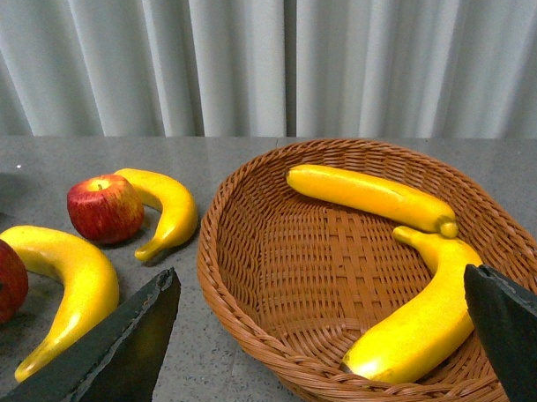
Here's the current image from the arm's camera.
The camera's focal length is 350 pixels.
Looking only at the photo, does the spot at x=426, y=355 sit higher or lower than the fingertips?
Lower
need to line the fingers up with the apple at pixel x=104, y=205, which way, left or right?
Left
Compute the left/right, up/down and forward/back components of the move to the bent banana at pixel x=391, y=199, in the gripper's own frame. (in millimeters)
Right by 102 mm, down by 111 mm and forward by 236 mm
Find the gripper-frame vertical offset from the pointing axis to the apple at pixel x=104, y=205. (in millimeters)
Down by 107 mm
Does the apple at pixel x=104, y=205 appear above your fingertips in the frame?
Yes
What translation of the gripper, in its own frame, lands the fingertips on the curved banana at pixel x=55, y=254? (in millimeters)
Left by 208 mm, down by 126 mm and forward by 164 mm
